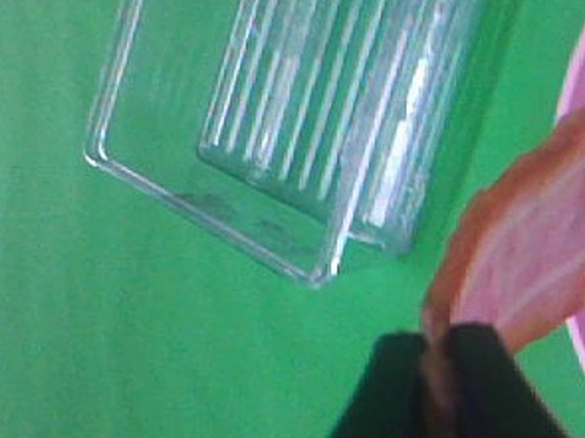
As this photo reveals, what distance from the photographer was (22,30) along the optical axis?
51.7cm

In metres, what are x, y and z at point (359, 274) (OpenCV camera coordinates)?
(0.025, 0.020, 0.363)

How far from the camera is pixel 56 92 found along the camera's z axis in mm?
496

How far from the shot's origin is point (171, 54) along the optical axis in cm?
43.6

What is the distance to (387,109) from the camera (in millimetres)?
343

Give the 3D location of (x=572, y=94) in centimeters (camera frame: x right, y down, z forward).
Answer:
(7.8, -3.5, 27.0)

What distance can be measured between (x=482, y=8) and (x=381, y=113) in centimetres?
5.8

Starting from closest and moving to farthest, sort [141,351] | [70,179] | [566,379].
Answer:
[566,379] → [141,351] → [70,179]

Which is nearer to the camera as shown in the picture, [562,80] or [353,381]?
[562,80]

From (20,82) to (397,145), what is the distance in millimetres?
243

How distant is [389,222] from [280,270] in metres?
0.05

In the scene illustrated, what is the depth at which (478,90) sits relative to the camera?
0.33 metres

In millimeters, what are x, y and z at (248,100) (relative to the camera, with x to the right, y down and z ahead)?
(-18, -48, 405)

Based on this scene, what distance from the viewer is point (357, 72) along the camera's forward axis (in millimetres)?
367

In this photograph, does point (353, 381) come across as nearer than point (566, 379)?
No

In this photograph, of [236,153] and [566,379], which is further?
[236,153]

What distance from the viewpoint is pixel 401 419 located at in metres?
0.10

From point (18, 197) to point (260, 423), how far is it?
7.57 inches

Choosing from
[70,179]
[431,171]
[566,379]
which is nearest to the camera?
[566,379]

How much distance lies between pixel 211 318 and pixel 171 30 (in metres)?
0.12

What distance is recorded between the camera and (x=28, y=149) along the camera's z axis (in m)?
0.51

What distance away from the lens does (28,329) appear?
50.2 cm

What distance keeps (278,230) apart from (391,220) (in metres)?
0.04
